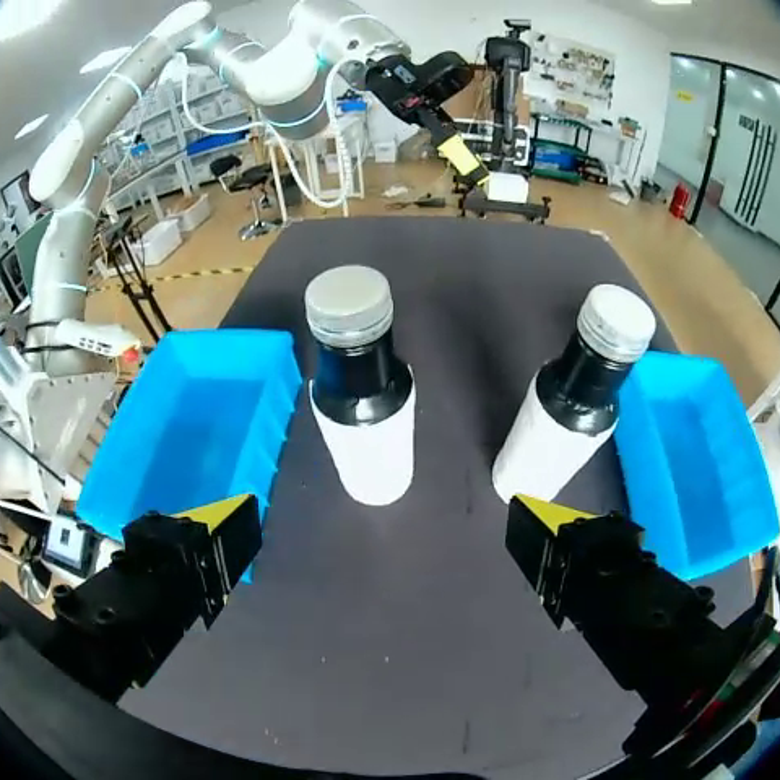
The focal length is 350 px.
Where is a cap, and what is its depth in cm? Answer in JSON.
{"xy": [350, 296], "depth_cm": 14.3}
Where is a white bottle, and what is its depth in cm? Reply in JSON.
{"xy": [564, 423], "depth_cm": 17.9}
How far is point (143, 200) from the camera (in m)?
3.192
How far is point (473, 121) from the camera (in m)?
2.519
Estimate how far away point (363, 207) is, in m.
2.438
